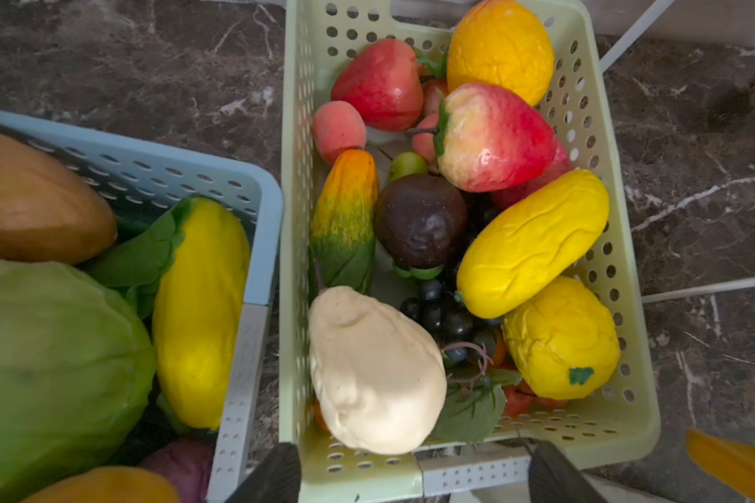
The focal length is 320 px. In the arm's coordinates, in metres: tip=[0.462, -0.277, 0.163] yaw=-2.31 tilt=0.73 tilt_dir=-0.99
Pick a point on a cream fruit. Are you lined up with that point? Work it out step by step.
Cream fruit: at (375, 371)
Going straight down, the gripper lands at: (382, 429)
Error right in the picture: about -0.005 m
Error up in the picture: about 0.024 m
Picture right, in the arm's axes = (cos(yaw), sin(yaw)) = (cos(-2.31), sin(-2.31)) = (-0.674, -0.739)
Picture up, in the arm's axes = (-sin(yaw), cos(yaw)) = (0.739, -0.674)
Move = error right * picture right + error up * picture up = -0.005 * (-0.674, -0.739) + 0.024 * (0.739, -0.674) = (0.021, -0.012) m
New position = tip + move = (0.462, -0.277) + (0.021, -0.012) = (0.483, -0.289) m
Length of the move = sqrt(0.021^2 + (-0.012)^2) = 0.024 m
Lined up (within 0.02 m)? 0.024 >= 0.02, so no
